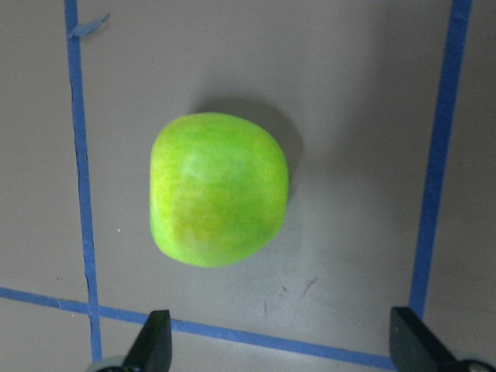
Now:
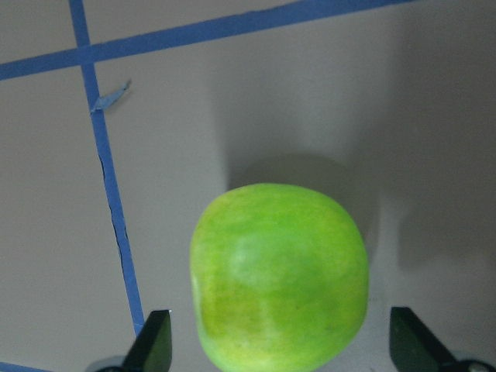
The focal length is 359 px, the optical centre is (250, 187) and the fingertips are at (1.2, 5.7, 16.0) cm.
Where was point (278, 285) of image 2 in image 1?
[220, 179]
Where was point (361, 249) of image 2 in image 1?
[284, 168]
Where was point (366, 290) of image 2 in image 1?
[284, 200]
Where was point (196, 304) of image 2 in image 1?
[152, 193]
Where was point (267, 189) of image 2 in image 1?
[219, 115]
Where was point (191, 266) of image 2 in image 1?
[152, 163]
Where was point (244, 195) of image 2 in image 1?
[200, 116]
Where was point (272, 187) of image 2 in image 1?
[223, 115]
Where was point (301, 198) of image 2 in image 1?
[244, 124]
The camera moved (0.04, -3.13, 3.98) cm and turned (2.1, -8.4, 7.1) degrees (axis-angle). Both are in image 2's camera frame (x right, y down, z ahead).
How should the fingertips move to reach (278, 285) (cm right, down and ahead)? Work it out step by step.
Same point in image 1: (220, 179)
Lens distortion: small
Corrected for the turn = (220, 179) rotated by (-2.1, 8.4, -7.1) degrees = (273, 193)
Shift in y = 193 - 285 = -92 px
Pixels from centre = 193 - 187 = 6 px
Depth = (focal length · move down - pixels from centre · move ahead) / shift = (359 · (-3.13) - 6 · 3.98) / (-92) = (-1123.67 - 23.88) / (-92) = -1147.55 / (-92) = 12.5 cm
Right of the camera = (x - centre x) · depth / focal length = (278 - 250) · 12.5 / 359 = 1.0 cm
Down from the camera = (y - centre y) · depth / focal length = (285 - 187) · 12.5 / 359 = 3.4 cm
Offset = (right, down, depth) - fingertips = (1.0, 3.4, 12.5) - (1.2, 5.7, 16.0) = (-0.2, -2.3, -3.5) cm
If I closed now, would that point be between the fingertips? no
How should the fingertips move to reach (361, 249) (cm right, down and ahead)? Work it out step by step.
Same point in image 1: (284, 168)
Lens distortion: small
Corrected for the turn = (284, 168) rotated by (-2.1, 8.4, -7.1) degrees = (336, 173)
Shift in y = 173 - 249 = -76 px
Pixels from centre = 173 - 187 = -14 px
Depth = (focal length · move down - pixels from centre · move ahead) / shift = (359 · (-3.13) - (-14) · 3.98) / (-76) = (-1123.67 - (-55.72)) / (-76) = -1067.95 / (-76) = 14.1 cm
Right of the camera = (x - centre x) · depth / focal length = (361 - 250) · 14.1 / 359 = 4.4 cm
Down from the camera = (y - centre y) · depth / focal length = (249 - 187) · 14.1 / 359 = 2.4 cm
Offset = (right, down, depth) - fingertips = (4.4, 2.4, 14.1) - (1.2, 5.7, 16.0) = (3.2, -3.3, -1.9) cm
If I closed now, would that point be between the fingertips? no
